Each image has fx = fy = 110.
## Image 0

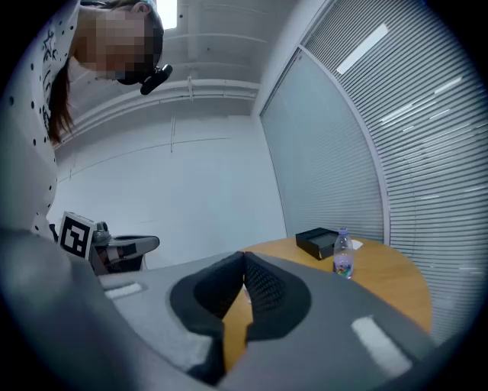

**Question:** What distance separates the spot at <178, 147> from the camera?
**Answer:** 4.9 ft from the camera.

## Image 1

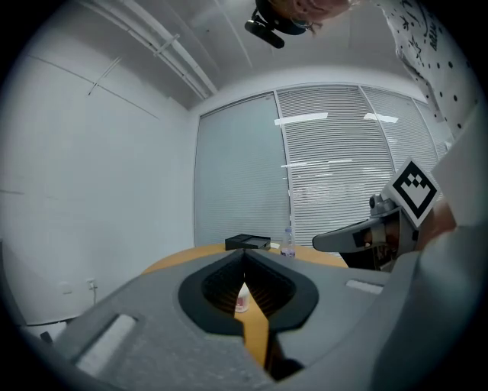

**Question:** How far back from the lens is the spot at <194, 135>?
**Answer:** Somewhere near 4.7 ft.

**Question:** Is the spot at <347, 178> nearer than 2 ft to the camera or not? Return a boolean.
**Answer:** False

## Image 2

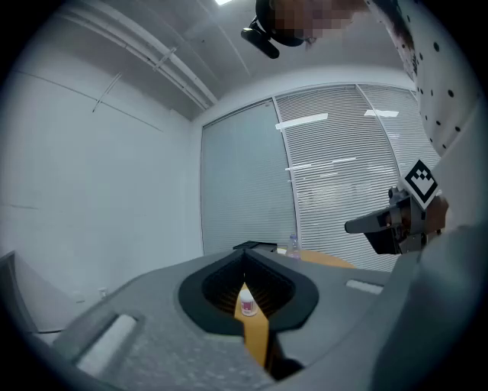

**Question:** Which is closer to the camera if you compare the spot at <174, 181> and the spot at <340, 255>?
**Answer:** The spot at <340, 255> is in front.

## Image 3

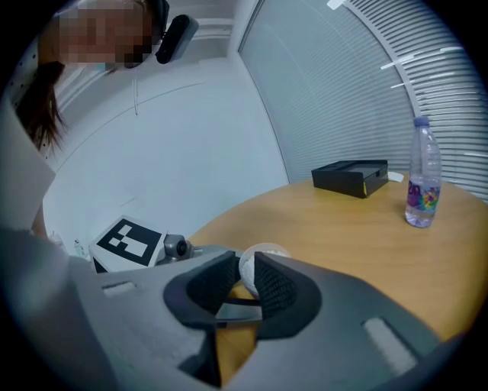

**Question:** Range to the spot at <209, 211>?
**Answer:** 4.0 ft or so.

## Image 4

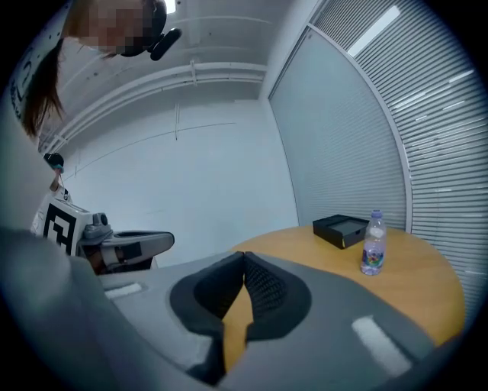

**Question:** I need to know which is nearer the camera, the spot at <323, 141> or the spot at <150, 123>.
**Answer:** the spot at <323, 141>

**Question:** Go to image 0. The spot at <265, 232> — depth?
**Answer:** Its depth is about 5.1 ft.

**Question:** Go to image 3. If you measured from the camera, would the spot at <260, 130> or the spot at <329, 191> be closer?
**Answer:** The nearer one is the spot at <329, 191>.

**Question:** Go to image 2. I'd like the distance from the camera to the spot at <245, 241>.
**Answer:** Its depth is about 3.7 ft.

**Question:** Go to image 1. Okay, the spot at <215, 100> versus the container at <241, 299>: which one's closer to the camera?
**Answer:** The container at <241, 299> is closer to the camera.

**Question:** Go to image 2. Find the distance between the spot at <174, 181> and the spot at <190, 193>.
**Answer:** Looks like 0.8 ft.

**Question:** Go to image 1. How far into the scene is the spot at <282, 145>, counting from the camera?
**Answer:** It's 3.4 ft away.

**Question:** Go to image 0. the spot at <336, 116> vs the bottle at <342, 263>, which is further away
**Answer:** It would be the spot at <336, 116>.

